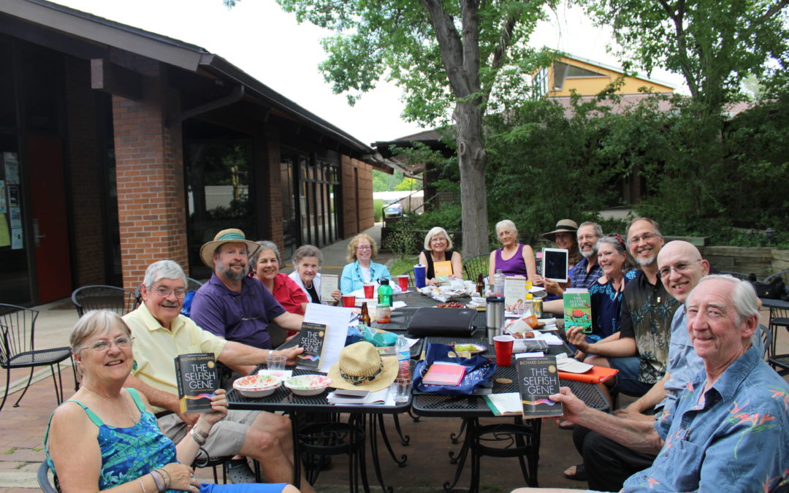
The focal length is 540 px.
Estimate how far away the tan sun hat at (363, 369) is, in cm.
239.8
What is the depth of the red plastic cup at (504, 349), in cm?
263.3
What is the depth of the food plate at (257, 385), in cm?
237.9
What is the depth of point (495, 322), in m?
3.012
